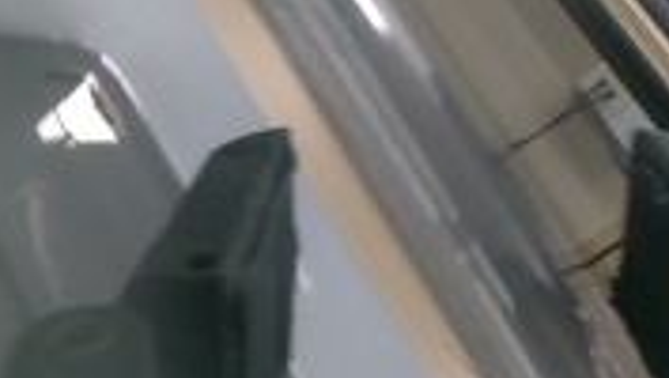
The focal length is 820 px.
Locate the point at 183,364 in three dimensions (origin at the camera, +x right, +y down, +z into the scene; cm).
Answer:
(-1.3, 1.5, 7.4)

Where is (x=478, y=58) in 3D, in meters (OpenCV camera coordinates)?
(0.260, -0.236, 1.456)

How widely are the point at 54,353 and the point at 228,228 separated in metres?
0.020

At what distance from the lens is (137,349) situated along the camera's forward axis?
65 mm

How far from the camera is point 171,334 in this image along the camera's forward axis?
0.073 m

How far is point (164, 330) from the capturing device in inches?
2.88

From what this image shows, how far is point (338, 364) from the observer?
0.312m

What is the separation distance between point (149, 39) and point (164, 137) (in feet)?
0.187

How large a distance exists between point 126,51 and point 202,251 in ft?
0.934

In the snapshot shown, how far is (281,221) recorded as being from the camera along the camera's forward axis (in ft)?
0.292

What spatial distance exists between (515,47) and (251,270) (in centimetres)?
140.5

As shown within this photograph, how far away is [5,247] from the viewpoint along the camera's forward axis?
0.804ft

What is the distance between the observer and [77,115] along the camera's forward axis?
0.985 ft

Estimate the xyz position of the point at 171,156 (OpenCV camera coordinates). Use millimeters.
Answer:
(-62, -13, 322)

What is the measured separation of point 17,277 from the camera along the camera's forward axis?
0.791 ft

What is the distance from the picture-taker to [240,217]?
0.267 feet
